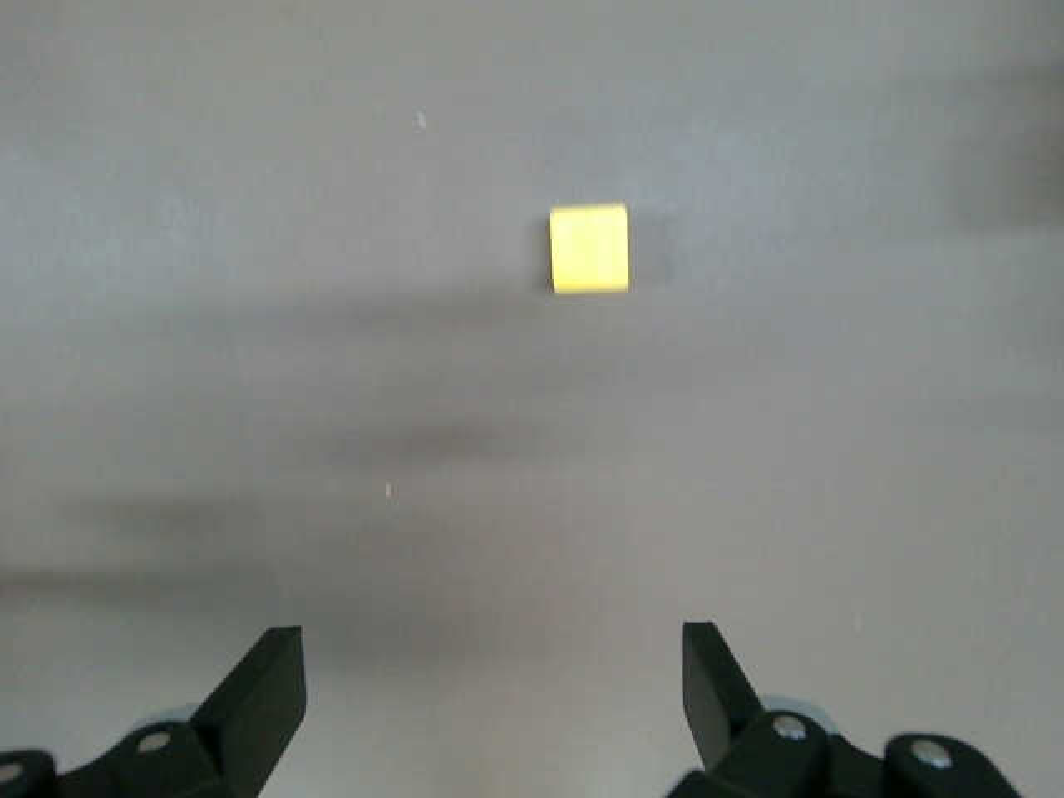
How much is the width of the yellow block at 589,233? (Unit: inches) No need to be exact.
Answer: ~2 in
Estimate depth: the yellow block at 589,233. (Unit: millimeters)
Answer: ~411 mm
